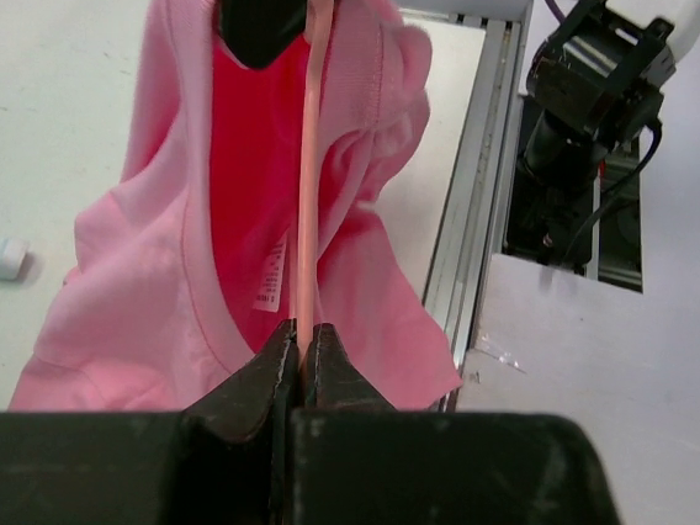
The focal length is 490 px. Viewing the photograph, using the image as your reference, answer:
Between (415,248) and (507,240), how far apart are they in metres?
0.078

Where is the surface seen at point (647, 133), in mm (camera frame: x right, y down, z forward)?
(297, -129, 499)

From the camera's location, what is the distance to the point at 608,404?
0.347 m

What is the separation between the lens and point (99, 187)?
43.6cm

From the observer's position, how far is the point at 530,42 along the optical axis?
0.561 m

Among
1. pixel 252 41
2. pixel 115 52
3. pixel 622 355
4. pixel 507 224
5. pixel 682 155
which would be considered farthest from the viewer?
pixel 115 52

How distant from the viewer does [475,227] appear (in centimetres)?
43.1

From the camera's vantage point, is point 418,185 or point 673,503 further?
point 418,185

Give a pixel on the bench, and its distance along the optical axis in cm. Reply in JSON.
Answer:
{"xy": [41, 127], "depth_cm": 47.7}

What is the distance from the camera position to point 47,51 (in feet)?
1.782

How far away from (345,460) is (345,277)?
339 mm

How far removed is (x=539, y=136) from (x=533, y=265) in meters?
0.111

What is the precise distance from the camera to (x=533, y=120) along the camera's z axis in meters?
0.500

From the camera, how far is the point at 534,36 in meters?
0.567

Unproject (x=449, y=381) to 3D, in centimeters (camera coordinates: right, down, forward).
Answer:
(6.9, 8.4, 34.1)

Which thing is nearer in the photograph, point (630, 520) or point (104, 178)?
point (630, 520)

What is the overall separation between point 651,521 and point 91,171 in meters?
0.522

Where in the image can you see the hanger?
(308, 164)

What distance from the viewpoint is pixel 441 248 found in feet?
1.371

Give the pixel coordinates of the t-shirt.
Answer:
[152,276]
